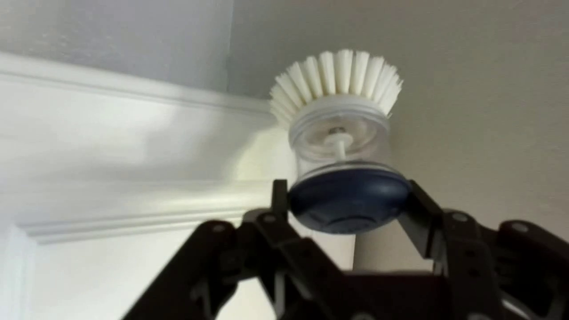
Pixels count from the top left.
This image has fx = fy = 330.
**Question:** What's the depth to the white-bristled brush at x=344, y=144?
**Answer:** Estimated at 6.0 inches.

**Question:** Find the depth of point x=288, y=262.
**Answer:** It's roughly 3.6 inches from the lens.

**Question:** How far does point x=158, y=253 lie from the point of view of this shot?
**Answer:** I'd estimate 7.1 inches.

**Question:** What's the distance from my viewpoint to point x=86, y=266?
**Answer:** 6.3 inches.

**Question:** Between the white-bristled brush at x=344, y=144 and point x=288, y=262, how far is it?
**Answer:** The distance is about 3.0 inches.

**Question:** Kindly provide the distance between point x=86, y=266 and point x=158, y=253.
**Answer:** Around 1.4 inches.

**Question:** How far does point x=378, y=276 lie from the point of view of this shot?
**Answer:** It's about 3.7 inches away.

